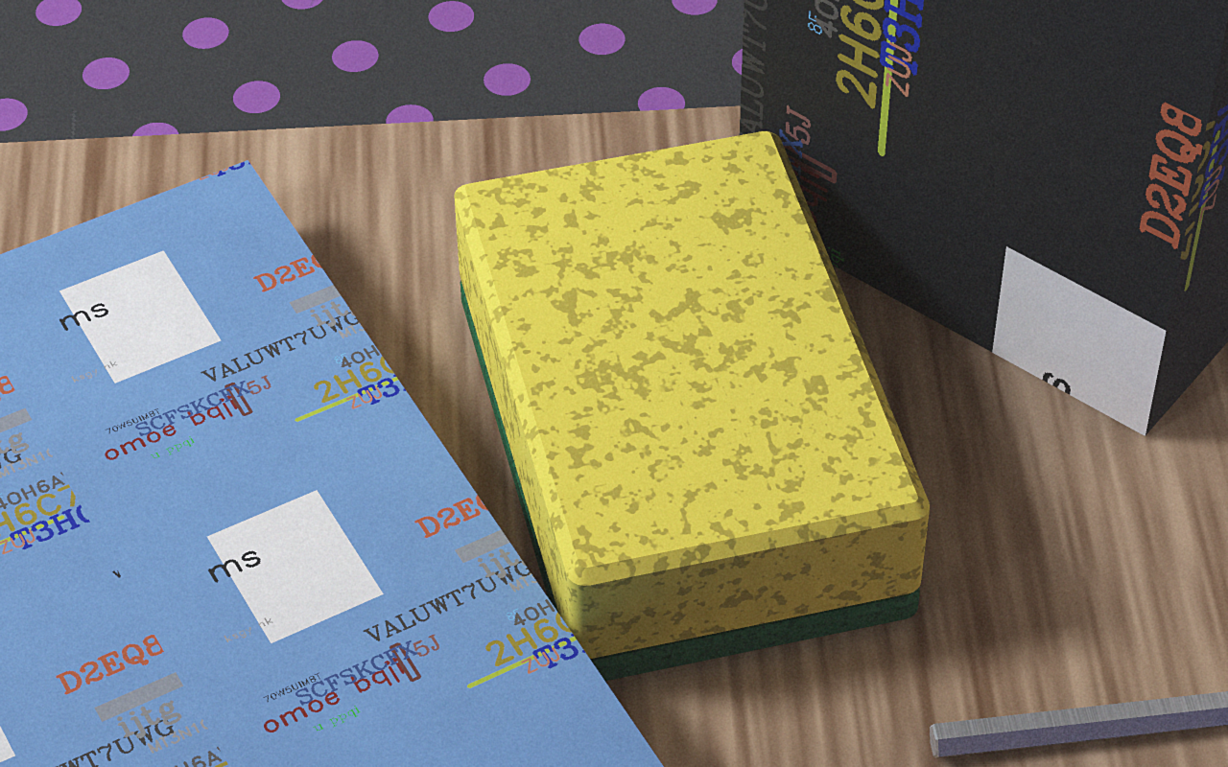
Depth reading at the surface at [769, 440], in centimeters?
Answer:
48.2
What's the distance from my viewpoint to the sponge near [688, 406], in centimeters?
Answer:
48.7
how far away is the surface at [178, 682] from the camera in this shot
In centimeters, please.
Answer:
46.8
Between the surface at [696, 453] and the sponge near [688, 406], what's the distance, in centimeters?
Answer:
1.0
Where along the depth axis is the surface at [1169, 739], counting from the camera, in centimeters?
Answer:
47.9
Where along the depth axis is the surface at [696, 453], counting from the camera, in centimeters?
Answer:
48.1
